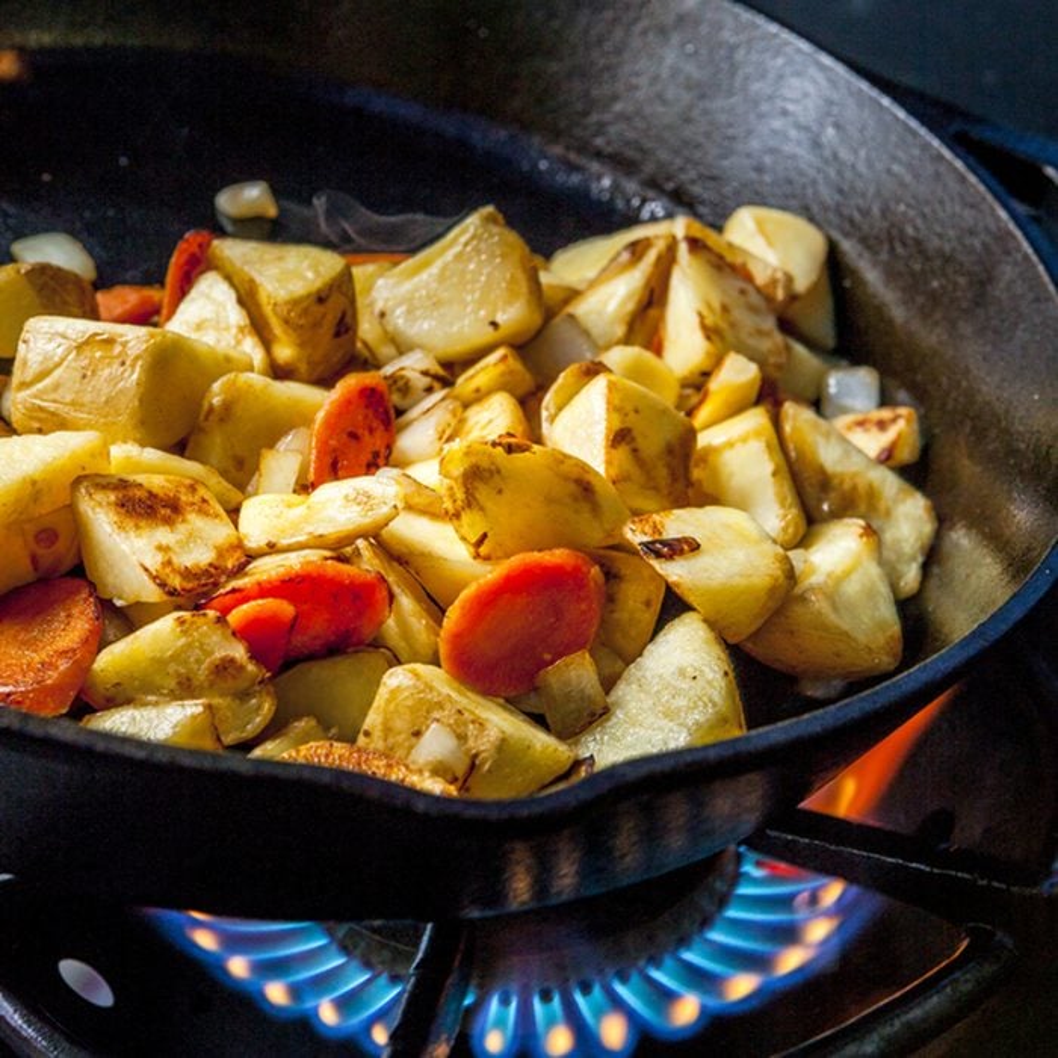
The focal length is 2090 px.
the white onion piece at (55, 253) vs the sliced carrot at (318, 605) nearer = The sliced carrot.
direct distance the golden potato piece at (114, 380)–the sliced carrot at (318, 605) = 5.4 cm.
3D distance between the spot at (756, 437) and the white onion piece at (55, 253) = 14.0 cm.
